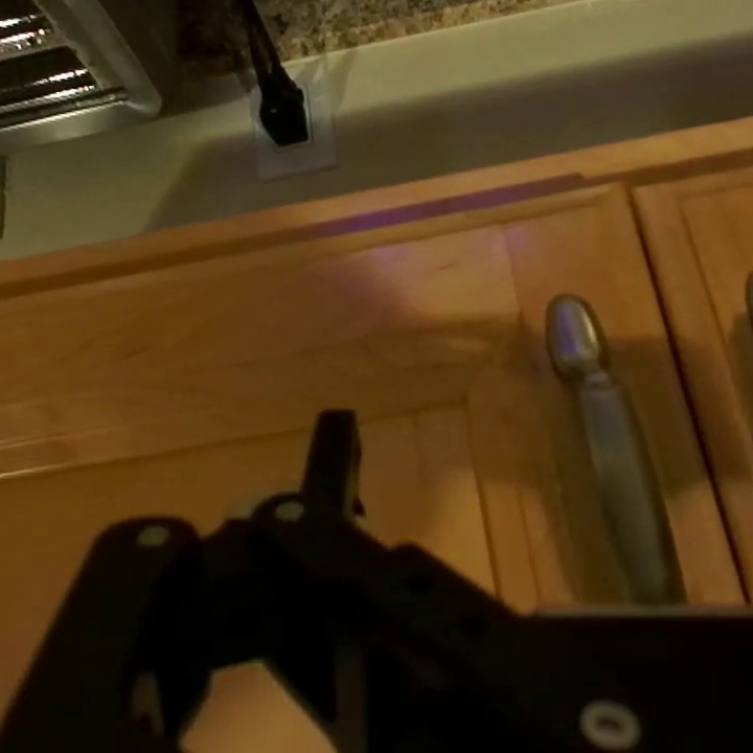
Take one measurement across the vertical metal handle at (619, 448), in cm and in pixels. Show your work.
Real size ≈ 1.3 cm
Endpoints: (591, 458), (644, 440)
Size in the image = √((644 − 591)² + (458 − 440)²) = 56 px
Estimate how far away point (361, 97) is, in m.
0.665
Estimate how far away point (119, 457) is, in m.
0.221
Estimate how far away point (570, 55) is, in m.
0.652
